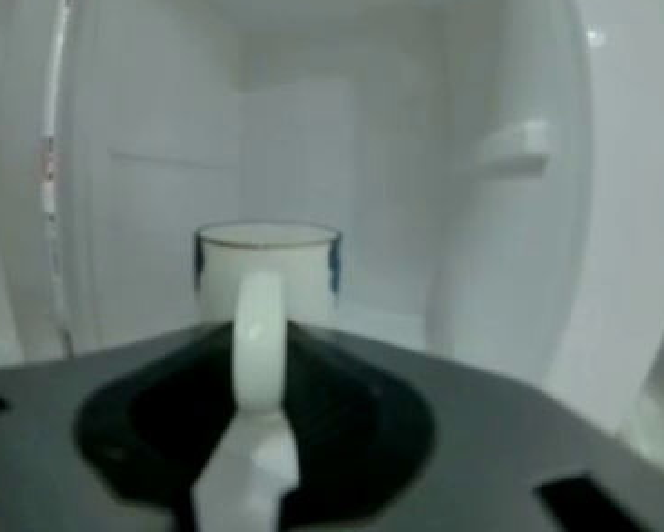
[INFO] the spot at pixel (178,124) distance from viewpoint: 16.8 centimeters
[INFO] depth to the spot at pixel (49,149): 9.9 centimeters
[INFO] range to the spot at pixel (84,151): 10.7 centimeters
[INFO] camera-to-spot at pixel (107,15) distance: 8.4 centimeters
